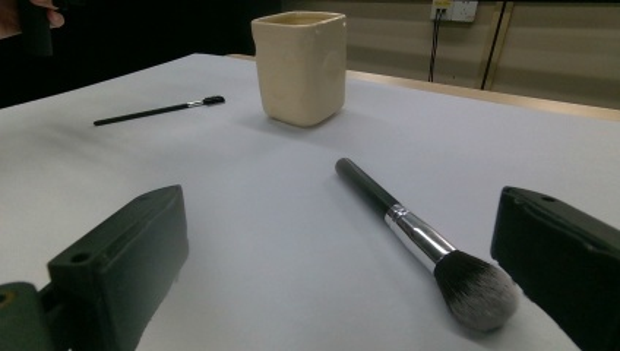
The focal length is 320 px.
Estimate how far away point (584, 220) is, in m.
0.071
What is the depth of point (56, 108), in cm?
45.3
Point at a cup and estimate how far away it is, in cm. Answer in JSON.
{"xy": [300, 37], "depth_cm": 29.9}
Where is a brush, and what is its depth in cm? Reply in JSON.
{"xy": [477, 285], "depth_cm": 15.5}
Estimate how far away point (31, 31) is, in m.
0.333
